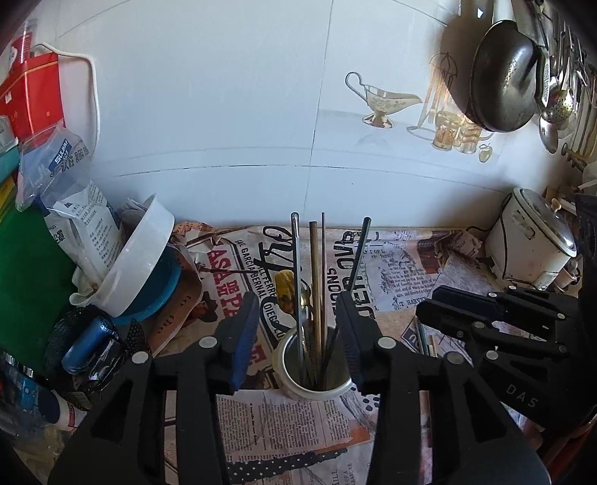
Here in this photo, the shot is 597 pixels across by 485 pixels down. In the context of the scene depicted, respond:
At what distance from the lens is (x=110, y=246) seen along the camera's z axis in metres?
0.225

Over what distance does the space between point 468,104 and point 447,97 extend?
58mm

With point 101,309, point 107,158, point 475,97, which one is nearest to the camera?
point 101,309

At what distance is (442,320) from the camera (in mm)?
123

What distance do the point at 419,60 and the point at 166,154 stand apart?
41.3 cm

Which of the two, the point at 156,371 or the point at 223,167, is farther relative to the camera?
the point at 223,167

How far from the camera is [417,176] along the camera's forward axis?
0.391 metres

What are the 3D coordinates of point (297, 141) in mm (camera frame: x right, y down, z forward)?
(-1, -149, 324)

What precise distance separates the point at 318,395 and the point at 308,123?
341 millimetres

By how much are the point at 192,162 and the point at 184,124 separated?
0.209 feet

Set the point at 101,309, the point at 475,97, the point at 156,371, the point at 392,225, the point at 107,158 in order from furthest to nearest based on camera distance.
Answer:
the point at 392,225 → the point at 107,158 → the point at 475,97 → the point at 101,309 → the point at 156,371

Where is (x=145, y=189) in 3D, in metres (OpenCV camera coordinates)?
(-0.259, -0.089, 0.330)

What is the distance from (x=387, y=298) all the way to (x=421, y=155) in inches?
10.50

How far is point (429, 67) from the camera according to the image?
0.241 metres

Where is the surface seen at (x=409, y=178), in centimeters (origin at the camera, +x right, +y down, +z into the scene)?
(20.8, -12.0, 39.2)

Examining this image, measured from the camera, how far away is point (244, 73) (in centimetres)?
24.1

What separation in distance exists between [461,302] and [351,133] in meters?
0.285

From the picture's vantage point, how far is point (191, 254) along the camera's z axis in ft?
1.244

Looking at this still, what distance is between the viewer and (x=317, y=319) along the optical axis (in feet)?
0.797

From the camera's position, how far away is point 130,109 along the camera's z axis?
0.767 feet

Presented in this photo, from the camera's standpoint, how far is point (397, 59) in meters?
0.236

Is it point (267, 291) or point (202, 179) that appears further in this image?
point (267, 291)
